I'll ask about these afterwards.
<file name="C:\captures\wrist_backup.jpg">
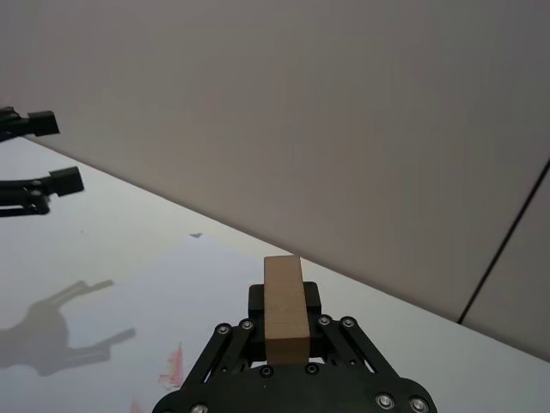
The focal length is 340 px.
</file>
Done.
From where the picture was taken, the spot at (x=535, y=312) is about 15.7 inches away.
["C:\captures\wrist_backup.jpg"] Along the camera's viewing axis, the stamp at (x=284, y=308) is 5.8 inches out.
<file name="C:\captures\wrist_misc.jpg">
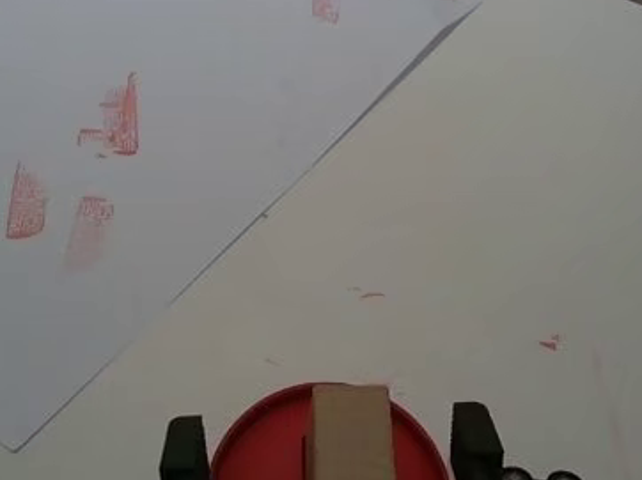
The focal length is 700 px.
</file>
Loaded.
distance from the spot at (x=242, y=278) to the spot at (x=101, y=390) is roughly 2.3 inches
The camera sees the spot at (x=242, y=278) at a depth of 9.2 inches.
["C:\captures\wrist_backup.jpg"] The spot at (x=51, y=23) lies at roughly 21.2 inches from the camera.
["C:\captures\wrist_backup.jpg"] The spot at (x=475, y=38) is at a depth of 12.8 inches.
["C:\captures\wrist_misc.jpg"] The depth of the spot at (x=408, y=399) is 8.3 inches.
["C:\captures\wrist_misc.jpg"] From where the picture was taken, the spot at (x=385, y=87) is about 11.8 inches away.
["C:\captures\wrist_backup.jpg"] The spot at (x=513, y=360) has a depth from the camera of 15.4 inches.
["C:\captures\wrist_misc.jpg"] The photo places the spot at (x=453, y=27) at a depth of 13.0 inches.
